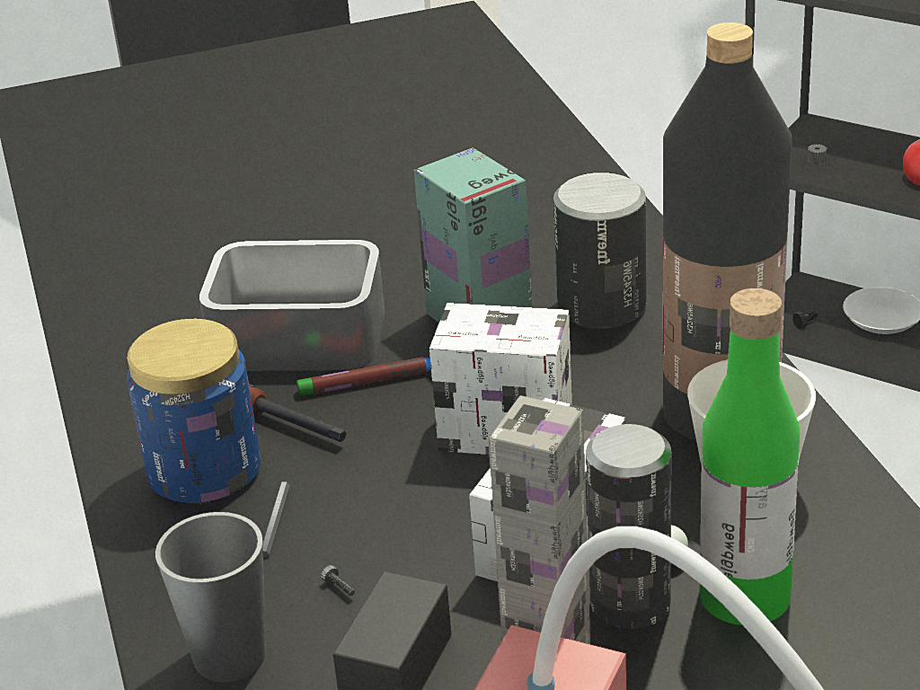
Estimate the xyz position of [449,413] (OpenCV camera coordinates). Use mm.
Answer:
(-8, 51, 1286)

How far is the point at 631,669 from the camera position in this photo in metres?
1.106

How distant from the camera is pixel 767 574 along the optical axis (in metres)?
1.110

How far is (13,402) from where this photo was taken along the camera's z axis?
294.0cm

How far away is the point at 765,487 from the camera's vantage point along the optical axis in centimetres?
106.9

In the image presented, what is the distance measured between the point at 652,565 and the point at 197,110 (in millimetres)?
909

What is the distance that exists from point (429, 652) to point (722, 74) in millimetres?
426

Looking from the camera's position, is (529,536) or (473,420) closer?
(529,536)

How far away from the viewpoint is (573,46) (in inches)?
156.91

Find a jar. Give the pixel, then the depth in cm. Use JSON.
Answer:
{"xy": [193, 411], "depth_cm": 122.2}

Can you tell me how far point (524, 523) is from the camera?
39.61 inches

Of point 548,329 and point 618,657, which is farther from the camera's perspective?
point 548,329

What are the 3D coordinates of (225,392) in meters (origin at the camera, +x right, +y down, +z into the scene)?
(-0.165, 0.033, 1.229)

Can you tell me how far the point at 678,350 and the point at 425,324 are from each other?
0.874 ft

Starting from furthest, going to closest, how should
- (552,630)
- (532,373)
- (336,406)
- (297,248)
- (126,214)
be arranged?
1. (126,214)
2. (297,248)
3. (336,406)
4. (532,373)
5. (552,630)

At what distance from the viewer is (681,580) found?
1.172 metres

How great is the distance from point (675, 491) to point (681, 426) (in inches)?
2.71

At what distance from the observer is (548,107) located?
1.776m

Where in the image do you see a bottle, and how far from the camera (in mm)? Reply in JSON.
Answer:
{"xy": [720, 211], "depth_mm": 1183}
